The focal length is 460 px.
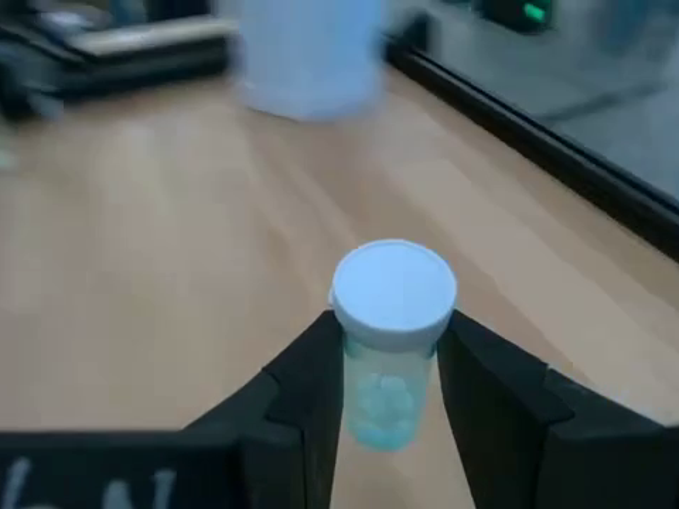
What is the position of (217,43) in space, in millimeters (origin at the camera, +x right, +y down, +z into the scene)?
(-129, -225, 486)

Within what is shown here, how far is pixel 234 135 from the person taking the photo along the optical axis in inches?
14.52

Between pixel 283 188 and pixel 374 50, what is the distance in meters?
0.155

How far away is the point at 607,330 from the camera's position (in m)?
0.212

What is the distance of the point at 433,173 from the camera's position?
12.48 inches

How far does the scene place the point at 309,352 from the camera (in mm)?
80

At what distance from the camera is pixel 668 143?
179.5 centimetres

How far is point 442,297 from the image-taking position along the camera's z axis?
94 millimetres

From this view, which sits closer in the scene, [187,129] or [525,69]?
[187,129]

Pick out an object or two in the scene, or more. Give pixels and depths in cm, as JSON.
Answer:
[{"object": "pale green bottle", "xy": [384, 352], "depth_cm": 9.5}]

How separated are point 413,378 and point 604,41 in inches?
115.10

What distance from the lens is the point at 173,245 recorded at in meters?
0.272

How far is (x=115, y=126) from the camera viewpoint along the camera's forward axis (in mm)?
388

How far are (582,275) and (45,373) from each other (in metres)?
0.269

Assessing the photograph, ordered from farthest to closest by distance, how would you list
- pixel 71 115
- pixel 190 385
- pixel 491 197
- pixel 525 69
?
pixel 525 69 → pixel 71 115 → pixel 491 197 → pixel 190 385

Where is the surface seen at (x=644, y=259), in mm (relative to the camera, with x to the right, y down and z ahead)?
(170, 3, 247)

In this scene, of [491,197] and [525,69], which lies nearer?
[491,197]

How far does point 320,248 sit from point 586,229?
0.160 meters
